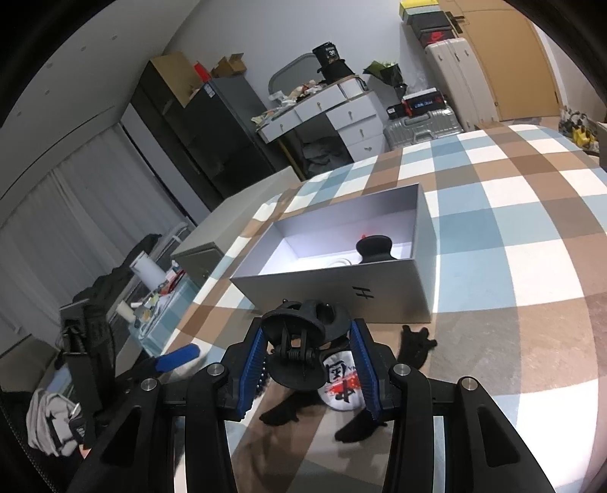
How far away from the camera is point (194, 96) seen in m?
1.547

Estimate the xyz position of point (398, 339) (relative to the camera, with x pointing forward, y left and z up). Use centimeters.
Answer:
(15.5, -6.4, -5.5)

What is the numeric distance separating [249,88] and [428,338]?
2505mm

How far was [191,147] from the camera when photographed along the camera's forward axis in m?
2.118

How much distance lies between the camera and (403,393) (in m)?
0.065

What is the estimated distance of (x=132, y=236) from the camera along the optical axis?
255.1 cm

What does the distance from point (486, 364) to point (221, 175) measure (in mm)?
2595

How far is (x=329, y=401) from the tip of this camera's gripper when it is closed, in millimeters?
56

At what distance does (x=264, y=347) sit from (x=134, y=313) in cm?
115.6

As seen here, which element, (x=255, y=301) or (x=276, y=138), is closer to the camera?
(x=255, y=301)

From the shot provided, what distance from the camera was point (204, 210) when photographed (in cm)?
282.3

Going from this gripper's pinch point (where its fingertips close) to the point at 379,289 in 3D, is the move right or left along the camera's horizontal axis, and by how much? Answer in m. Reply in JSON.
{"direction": "right", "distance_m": 0.043}

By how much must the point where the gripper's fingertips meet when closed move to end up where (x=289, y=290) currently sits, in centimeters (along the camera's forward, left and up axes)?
(6.2, 1.8, 1.4)

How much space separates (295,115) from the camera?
1.491 metres

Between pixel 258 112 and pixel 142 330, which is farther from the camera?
pixel 258 112

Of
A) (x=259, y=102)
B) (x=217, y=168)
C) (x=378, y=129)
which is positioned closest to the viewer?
(x=378, y=129)

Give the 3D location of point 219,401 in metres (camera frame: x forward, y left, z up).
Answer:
(0.062, 0.029, -0.045)

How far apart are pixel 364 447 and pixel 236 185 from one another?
2.489 m

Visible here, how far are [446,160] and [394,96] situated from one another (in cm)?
166.8

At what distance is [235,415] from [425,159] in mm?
430

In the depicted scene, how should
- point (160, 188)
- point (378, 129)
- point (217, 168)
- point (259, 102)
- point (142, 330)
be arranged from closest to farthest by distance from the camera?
point (142, 330) < point (378, 129) < point (259, 102) < point (217, 168) < point (160, 188)

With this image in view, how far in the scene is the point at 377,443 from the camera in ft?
0.343

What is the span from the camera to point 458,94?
0.913 meters

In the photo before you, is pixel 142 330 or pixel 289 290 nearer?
pixel 289 290

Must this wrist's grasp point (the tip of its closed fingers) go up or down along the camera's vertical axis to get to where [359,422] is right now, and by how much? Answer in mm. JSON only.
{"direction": "down", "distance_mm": 60}

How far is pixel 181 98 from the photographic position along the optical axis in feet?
5.469

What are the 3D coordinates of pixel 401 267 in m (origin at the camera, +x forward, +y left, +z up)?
(0.124, -0.051, -0.002)
